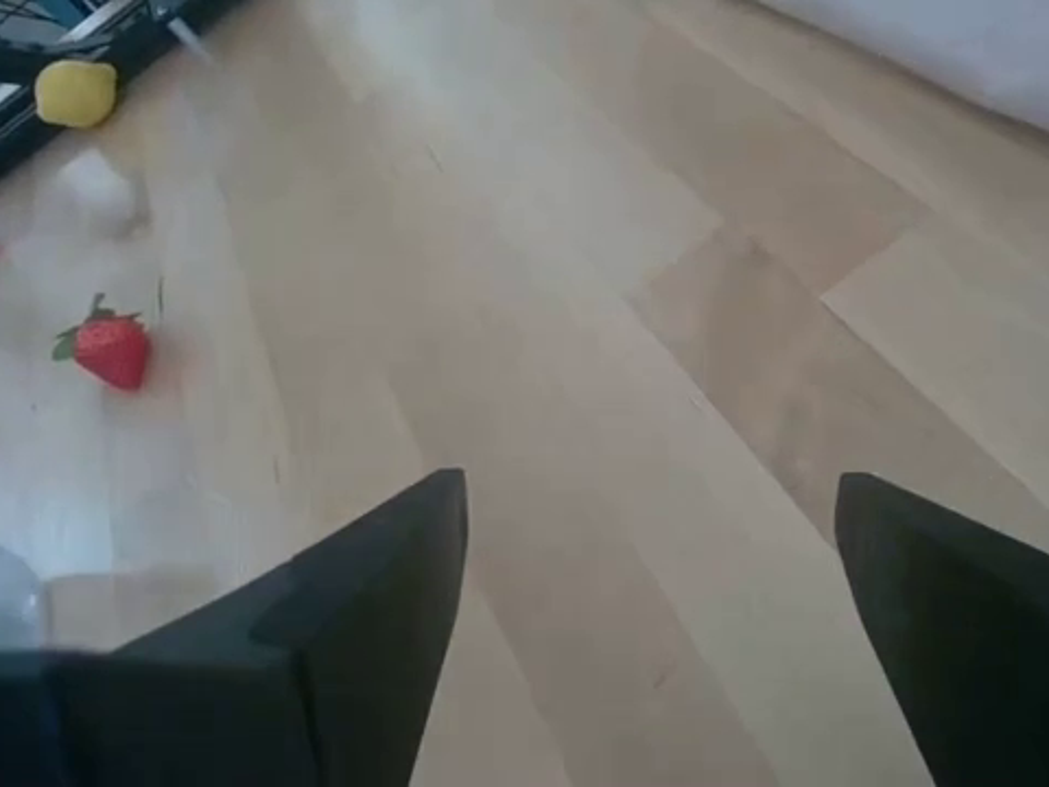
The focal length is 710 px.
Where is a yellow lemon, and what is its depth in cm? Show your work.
Pixel: (77, 86)
Endpoints: (76, 62), (76, 125)
Apparent size = 125 - 62 = 63 px
True size ≈ 4.6 cm
Distance = focal length * true size / apparent size = 710 * 4.6 / 63 = 51.8 cm
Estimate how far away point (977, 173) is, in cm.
22.8
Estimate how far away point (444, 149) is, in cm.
35.0
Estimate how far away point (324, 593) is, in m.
0.066
